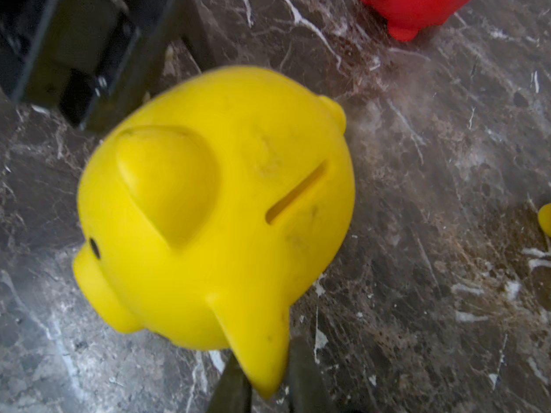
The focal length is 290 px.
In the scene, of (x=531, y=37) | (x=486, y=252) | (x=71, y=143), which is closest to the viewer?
(x=71, y=143)

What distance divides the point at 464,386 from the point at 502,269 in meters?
0.082

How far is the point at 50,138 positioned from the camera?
0.195 meters

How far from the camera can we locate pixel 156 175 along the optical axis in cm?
6.5

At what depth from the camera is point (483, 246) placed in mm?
221

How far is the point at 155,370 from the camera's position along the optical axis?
165 mm

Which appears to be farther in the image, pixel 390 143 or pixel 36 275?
pixel 390 143

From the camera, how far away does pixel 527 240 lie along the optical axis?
22.8 cm

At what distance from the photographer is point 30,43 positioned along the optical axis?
3.78 inches

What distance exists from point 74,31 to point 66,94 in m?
0.026

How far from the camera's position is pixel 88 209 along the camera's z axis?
8.1 centimetres

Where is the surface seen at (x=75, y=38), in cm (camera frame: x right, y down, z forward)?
(-7.0, -5.5, 9.8)

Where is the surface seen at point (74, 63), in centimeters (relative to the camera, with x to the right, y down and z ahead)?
(-7.3, -4.9, 10.2)

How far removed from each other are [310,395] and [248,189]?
4.9cm

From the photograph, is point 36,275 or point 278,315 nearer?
point 278,315

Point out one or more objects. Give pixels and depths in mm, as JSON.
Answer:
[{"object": "yellow piggy bank", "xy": [214, 210], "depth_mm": 75}]

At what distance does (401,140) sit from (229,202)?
205 millimetres

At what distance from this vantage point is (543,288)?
21.8 centimetres
